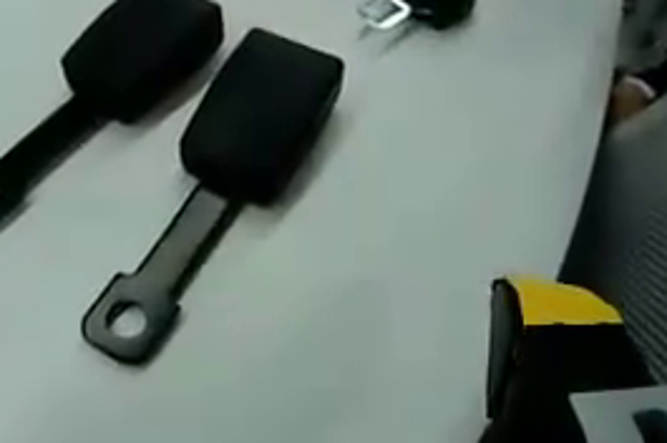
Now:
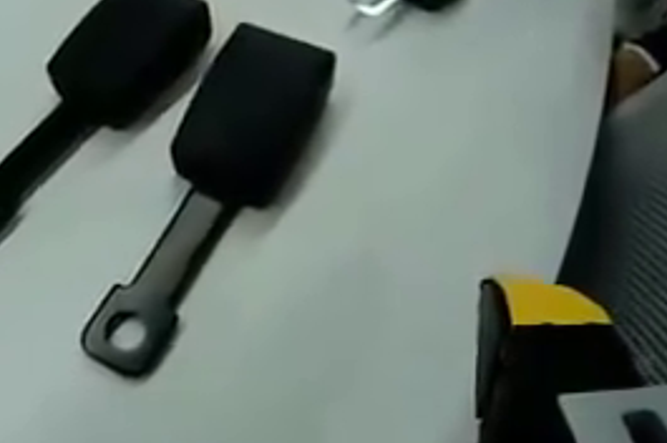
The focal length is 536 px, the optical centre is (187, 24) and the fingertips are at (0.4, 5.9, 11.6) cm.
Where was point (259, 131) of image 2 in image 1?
[266, 133]
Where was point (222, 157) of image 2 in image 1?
[229, 156]
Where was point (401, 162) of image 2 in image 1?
[405, 169]
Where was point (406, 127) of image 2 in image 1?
[411, 136]
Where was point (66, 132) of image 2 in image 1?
[77, 124]
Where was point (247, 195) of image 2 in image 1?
[252, 193]
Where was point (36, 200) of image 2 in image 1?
[44, 187]
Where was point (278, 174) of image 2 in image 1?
[283, 175]
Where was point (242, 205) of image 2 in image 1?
[247, 202]
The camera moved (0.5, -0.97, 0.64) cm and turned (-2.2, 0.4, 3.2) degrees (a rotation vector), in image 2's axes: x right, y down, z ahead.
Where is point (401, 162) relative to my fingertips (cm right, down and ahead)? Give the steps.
Same point in image 1: (405, 169)
Lens distortion: large, but it mostly cancels out here
Corrected for the turn = (405, 169) rotated by (2.2, -0.4, -3.2) degrees = (406, 135)
Disparity in y = 135 − 162 = -27 px
Pixels from centre = 135 − 24 = 111 px
Depth = (focal length × move down − pixels from centre × move ahead) / disparity = (536 × (-0.97) − 111 × 0.64) / (-27) = (-519.92 − 71.04) / (-27) = -590.96 / (-27) = 21.9 cm
Right of the camera ≈ 9.5 cm
Down from the camera ≈ 6.1 cm
From the fingertips = (right, down, depth) − fingertips = (9.5, 6.1, 21.9) − (0.4, 5.9, 11.6) = (9.1, 0.2, 10.3) cm
Between the fingers? no
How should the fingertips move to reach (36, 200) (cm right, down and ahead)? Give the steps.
Same point in image 1: (44, 187)
Lens distortion: large, but it mostly cancels out here
Corrected for the turn = (44, 187) rotated by (2.2, -0.4, -3.2) degrees = (50, 173)
Disparity in y = 173 − 200 = -27 px
Pixels from centre = 173 − 24 = 149 px
Depth = (focal length × move down − pixels from centre × move ahead) / disparity = (536 × (-0.97) − 149 × 0.64) / (-27) = (-519.92 − 95.36) / (-27) = -615.28 / (-27) = 22.8 cm
Right of the camera ≈ -6.8 cm
Down from the camera ≈ 8.0 cm
From the fingertips = (right, down, depth) − fingertips = (-6.8, 8.0, 22.8) − (0.4, 5.9, 11.6) = (-7.2, 2.1, 11.2) cm
Between the fingers? no
